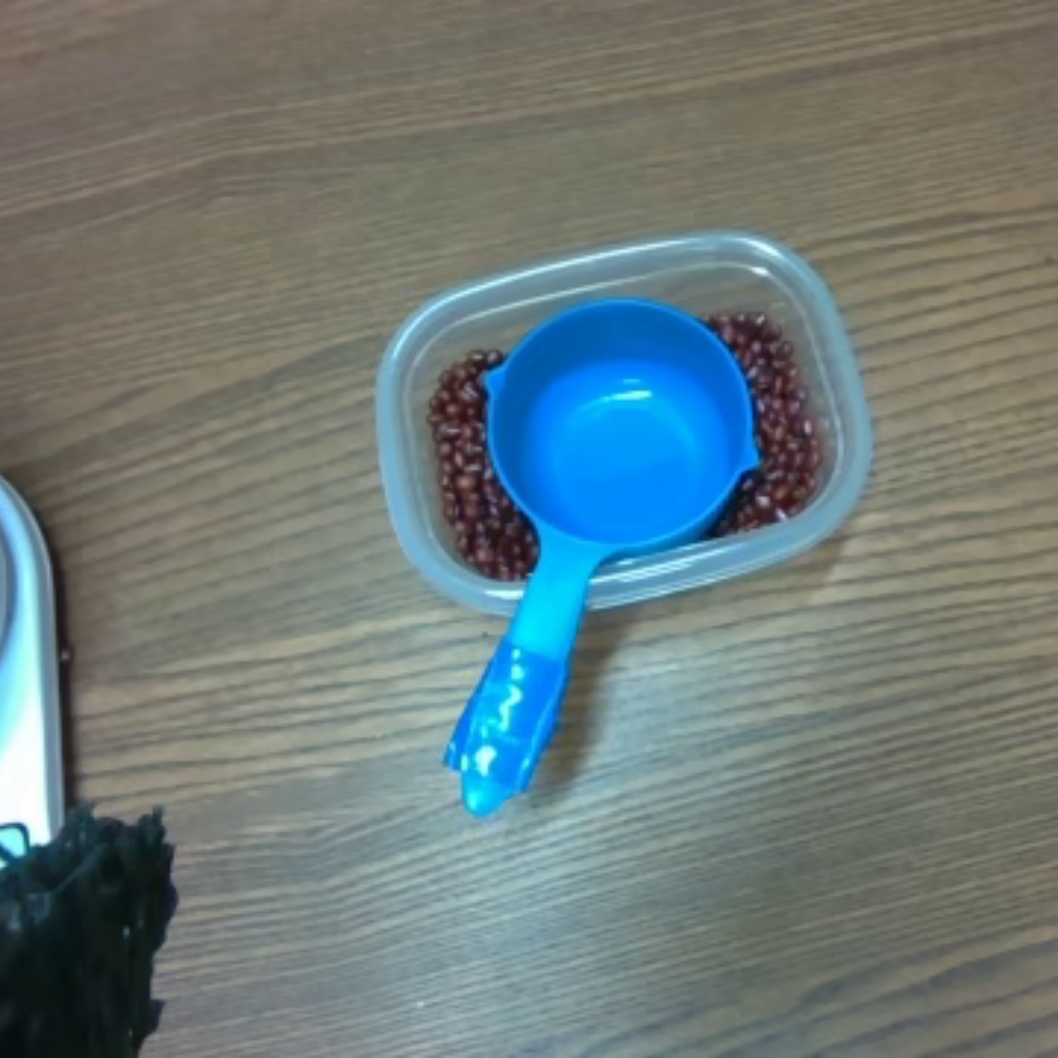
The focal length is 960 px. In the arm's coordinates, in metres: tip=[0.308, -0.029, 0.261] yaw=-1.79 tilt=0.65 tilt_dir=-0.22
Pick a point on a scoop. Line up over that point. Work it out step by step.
Scoop: at (621, 442)
Spot straight below the gripper: (642, 779)
Gap right in the picture ≈ -0.009 m
Gap up in the picture ≈ 0.124 m
Picture right, in the arm's axes = (cos(yaw), sin(yaw)) = (cos(-1.79), sin(-1.79)) = (-0.217, -0.976)
Picture up, in the arm's axes = (-sin(yaw), cos(yaw)) = (0.976, -0.217)
Move = gap right × picture right + gap up × picture up = -0.009 × (-0.217, -0.976) + 0.124 × (0.976, -0.217) = (0.123, -0.018) m
New position = tip + move = (0.308, -0.029) + (0.123, -0.018) = (0.431, -0.047) m
Distance to move = √(0.123² + (-0.018)²) = 0.124 m
Lined up before moving (within 0.02 m)? 0.124 ≥ 0.02, so no
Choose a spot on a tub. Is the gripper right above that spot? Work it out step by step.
Tub: at (839, 442)
Spot straight below the gripper: (642, 779)
Gap right in the picture ≈ 0.064 m
Gap up in the picture ≈ 0.111 m
Picture right, in the arm's axes = (cos(yaw), sin(yaw)) = (cos(-1.79), sin(-1.79)) = (-0.217, -0.976)
Picture up, in the arm's axes = (-sin(yaw), cos(yaw)) = (0.976, -0.217)
Move = gap right × picture right + gap up × picture up = 0.064 × (-0.217, -0.976) + 0.111 × (0.976, -0.217) = (0.094, -0.087) m
New position = tip + move = (0.308, -0.029) + (0.094, -0.087) = (0.402, -0.116) m
Distance to move = √(0.094² + (-0.087)²) = 0.128 m
Lined up (within 0.02 m)? 0.128 ≥ 0.02, so no
